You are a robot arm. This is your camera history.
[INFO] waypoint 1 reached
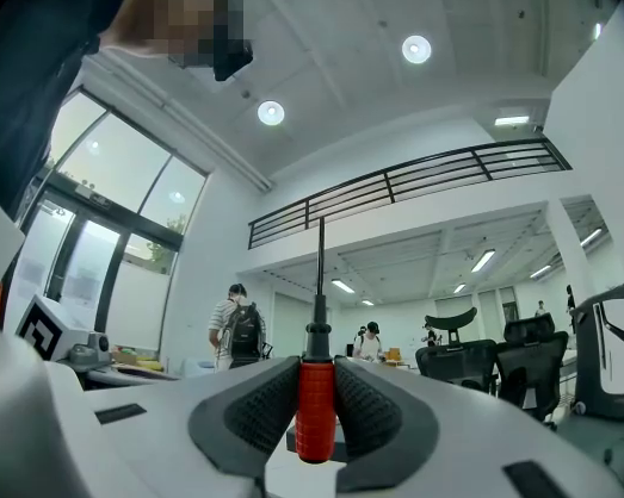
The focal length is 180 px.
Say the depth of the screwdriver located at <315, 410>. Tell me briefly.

It's about 0.07 m away.

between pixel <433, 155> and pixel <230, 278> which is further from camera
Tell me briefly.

The more distant is pixel <230, 278>.

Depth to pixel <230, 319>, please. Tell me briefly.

About 1.39 m.

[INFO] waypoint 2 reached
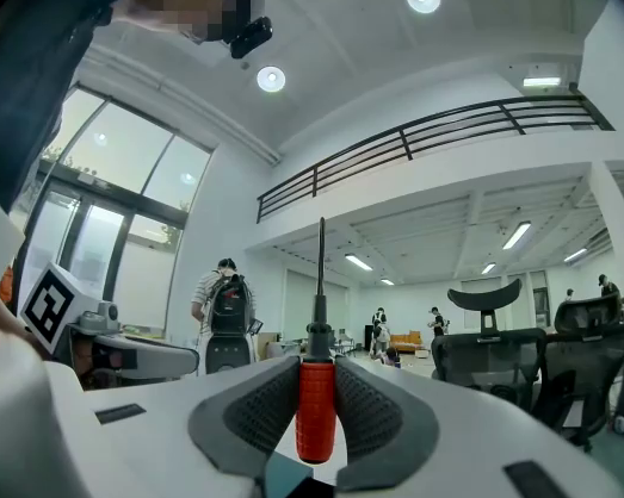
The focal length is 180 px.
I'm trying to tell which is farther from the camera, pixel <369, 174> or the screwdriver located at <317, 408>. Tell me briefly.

Pixel <369, 174>, it's more distant.

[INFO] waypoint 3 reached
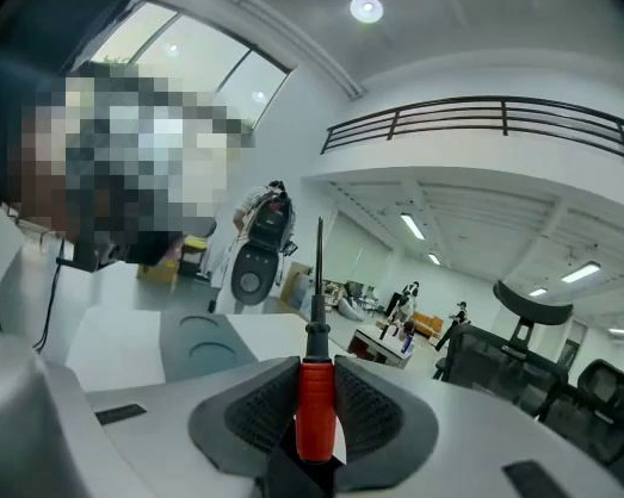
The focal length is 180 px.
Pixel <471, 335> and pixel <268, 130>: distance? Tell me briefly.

My estimate is 3.52 m.

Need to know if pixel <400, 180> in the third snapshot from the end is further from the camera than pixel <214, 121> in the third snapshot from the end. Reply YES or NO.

NO

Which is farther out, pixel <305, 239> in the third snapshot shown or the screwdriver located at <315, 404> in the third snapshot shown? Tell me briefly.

I'd go with pixel <305, 239> in the third snapshot shown.

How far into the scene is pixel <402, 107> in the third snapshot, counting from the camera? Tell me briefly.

Its depth is about 2.12 m.

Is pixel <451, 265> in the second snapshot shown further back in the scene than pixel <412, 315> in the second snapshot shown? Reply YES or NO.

NO

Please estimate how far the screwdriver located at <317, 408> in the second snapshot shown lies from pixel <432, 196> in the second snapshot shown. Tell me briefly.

Straight line: 2.27 m.

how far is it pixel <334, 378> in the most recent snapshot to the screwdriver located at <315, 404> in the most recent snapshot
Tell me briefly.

Close to 0.02 m.

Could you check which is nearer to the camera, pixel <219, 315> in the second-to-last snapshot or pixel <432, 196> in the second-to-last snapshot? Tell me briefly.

Closer: pixel <219, 315> in the second-to-last snapshot

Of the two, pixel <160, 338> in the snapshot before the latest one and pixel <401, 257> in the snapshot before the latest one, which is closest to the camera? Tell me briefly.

Should be pixel <160, 338> in the snapshot before the latest one.

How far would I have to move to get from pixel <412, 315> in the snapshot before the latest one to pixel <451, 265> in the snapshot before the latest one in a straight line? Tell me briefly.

Approximately 2.12 m.

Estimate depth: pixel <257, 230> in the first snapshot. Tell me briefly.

Roughly 3.83 m.

